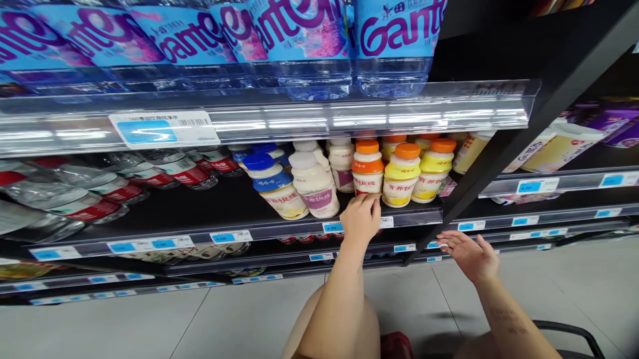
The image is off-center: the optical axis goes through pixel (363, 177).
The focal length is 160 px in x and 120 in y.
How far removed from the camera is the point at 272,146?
298 mm

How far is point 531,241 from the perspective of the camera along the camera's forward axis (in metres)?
0.93

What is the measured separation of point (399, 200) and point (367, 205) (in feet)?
0.27

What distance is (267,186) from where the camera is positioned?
10.64 inches

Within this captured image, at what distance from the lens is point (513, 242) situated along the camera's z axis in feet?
2.96

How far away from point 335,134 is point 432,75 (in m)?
0.27

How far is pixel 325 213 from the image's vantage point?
33.9 cm

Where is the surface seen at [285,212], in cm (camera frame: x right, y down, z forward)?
(-16.0, 9.4, 32.4)

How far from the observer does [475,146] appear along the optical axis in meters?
0.26

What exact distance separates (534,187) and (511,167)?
0.225 ft

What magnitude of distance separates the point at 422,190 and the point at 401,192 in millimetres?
59

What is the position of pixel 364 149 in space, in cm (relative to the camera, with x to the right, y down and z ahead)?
(0.0, -6.5, 27.3)

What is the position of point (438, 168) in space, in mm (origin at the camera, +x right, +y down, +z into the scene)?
(141, -24, 302)

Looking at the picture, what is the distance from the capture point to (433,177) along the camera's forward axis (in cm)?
31.4

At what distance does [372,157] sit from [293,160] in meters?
0.13

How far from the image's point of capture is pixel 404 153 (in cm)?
25.9

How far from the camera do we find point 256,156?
24.5 centimetres
